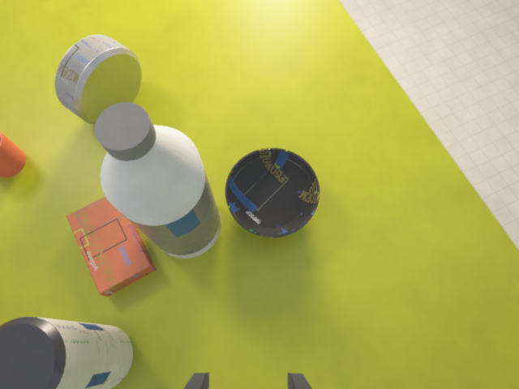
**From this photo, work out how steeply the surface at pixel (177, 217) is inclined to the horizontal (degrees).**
90 degrees

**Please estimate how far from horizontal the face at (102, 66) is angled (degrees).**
89 degrees

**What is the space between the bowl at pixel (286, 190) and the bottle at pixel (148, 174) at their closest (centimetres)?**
1 cm

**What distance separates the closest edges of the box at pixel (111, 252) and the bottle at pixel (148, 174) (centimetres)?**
1 cm

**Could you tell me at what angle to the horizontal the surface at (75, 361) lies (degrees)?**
90 degrees

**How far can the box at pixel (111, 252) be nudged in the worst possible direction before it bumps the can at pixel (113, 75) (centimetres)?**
8 cm

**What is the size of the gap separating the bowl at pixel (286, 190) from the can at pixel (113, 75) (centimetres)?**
15 cm

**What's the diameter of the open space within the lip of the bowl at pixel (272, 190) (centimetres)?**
8 cm

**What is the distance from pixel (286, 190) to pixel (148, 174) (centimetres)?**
18 cm

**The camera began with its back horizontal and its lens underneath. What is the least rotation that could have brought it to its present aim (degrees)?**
21 degrees

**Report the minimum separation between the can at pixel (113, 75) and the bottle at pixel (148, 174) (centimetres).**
10 cm

